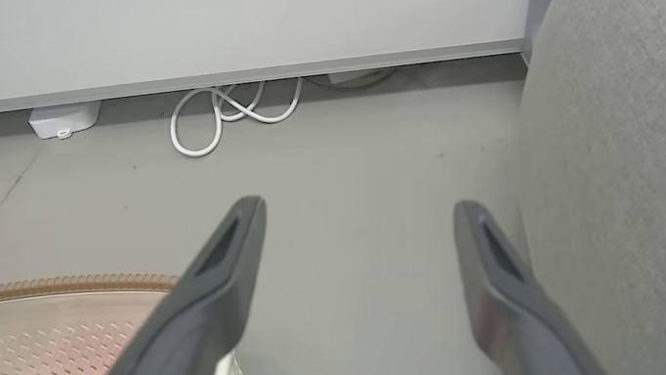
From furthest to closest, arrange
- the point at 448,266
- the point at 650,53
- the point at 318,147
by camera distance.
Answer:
1. the point at 318,147
2. the point at 448,266
3. the point at 650,53

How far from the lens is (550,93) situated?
29.5 centimetres

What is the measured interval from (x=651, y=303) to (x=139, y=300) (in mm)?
329

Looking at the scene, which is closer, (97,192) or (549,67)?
(549,67)

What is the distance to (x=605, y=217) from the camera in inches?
8.11

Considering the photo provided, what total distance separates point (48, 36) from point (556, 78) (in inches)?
24.66

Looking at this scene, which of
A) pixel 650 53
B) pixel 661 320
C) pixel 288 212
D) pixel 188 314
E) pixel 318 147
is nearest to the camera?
pixel 188 314

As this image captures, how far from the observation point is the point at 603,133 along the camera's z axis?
8.47 inches

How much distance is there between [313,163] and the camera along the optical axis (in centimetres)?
62.9

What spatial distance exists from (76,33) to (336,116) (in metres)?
0.353

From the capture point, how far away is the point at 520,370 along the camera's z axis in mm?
69

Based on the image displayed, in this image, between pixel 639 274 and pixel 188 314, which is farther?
pixel 639 274

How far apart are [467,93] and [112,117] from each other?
549mm

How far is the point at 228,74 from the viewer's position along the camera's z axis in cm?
66.5

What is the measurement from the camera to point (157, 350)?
0.229 ft

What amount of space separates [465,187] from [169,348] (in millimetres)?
521

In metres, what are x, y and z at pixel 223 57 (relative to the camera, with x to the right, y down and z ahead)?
(-0.147, -0.174, 0.645)

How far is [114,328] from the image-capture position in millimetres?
392

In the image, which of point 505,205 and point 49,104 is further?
point 49,104

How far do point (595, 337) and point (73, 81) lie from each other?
70.9cm

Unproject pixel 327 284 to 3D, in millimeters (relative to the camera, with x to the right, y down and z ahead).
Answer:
(-6, 103, 504)

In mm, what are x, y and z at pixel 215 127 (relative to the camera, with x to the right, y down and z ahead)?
(-173, -88, 711)

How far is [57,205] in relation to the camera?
65.5cm
